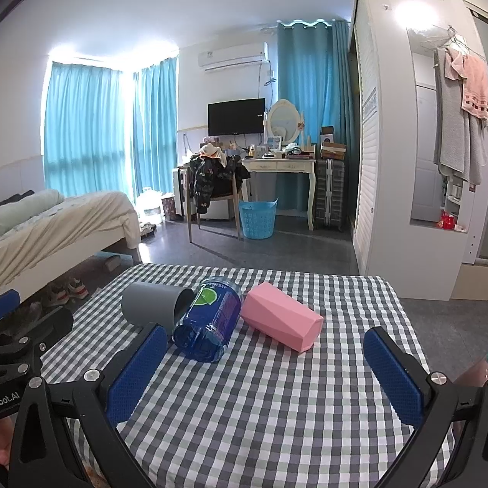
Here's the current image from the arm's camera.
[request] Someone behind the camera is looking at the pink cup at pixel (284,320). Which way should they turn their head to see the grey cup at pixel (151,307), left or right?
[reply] Left.
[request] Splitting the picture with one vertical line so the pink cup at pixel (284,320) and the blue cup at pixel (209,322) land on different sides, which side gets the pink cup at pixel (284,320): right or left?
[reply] Right.
